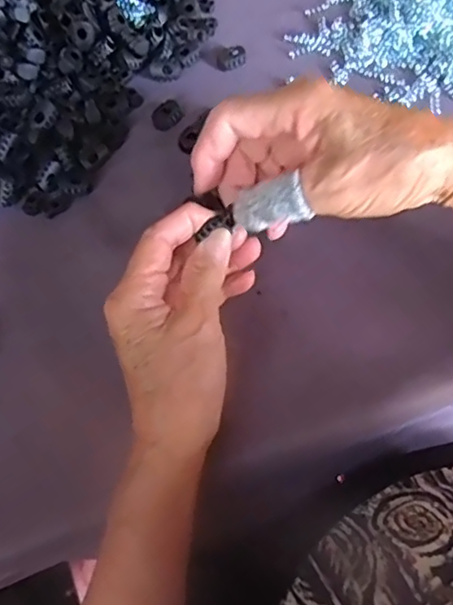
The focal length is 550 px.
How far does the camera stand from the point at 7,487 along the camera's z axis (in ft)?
1.12

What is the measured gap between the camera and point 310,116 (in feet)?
0.88

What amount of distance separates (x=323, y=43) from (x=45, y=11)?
8.17 inches

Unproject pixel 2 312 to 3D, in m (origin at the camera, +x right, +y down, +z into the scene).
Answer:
(-0.141, 0.006, 0.348)

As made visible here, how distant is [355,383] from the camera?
35.5 cm

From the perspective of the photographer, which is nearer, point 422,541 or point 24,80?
point 422,541

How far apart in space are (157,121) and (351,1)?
0.19 meters

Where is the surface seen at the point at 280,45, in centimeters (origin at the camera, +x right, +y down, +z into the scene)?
(4.2, -19.7, 42.7)

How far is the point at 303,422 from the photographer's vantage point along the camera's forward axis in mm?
351

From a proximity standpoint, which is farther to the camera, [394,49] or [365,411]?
[394,49]

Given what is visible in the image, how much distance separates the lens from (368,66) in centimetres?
42.0

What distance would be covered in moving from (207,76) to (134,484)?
0.970ft

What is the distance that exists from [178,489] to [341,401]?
13.3 centimetres

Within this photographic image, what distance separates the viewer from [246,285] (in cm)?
34.1

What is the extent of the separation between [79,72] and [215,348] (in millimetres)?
245

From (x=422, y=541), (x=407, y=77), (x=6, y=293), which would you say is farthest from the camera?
(x=407, y=77)

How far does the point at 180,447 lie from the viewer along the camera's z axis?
0.878ft

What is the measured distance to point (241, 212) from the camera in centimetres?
29.6

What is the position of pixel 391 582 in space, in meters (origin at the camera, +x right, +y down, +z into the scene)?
(0.089, 0.150, 0.292)

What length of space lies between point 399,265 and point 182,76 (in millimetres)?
210

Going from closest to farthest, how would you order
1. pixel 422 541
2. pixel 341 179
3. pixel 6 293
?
pixel 341 179, pixel 422 541, pixel 6 293

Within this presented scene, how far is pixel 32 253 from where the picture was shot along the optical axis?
1.191 ft

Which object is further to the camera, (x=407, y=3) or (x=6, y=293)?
(x=407, y=3)
